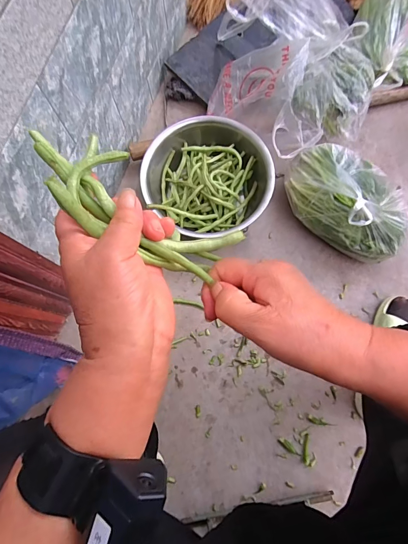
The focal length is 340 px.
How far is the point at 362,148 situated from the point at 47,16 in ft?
2.25

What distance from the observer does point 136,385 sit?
20.5cm

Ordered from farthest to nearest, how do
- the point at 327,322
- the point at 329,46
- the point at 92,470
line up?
the point at 329,46 → the point at 327,322 → the point at 92,470

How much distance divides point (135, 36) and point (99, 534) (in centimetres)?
75.3

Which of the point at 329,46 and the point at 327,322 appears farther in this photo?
the point at 329,46

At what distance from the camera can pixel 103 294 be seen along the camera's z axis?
0.663ft

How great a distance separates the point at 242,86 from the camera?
731 mm

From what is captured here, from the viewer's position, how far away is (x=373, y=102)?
0.80 m

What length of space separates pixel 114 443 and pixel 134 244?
121 millimetres

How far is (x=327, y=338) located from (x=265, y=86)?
1.975ft

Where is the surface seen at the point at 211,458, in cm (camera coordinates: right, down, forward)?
(1.4, 36.0, 65.9)

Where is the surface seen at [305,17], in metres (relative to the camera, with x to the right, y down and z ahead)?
(0.205, -0.515, 0.690)

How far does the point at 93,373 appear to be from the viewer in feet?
0.65

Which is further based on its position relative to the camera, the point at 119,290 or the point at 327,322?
the point at 327,322

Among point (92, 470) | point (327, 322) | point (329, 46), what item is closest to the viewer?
point (92, 470)

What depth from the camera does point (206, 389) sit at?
2.263 ft

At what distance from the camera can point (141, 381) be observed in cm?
20.7

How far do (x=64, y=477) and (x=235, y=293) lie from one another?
0.15 metres

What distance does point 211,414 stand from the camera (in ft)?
2.22

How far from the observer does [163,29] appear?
754 millimetres

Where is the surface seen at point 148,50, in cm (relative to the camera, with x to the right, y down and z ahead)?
(-11.6, -46.7, 71.8)

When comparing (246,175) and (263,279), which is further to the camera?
(246,175)

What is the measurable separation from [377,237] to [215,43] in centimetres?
58.2
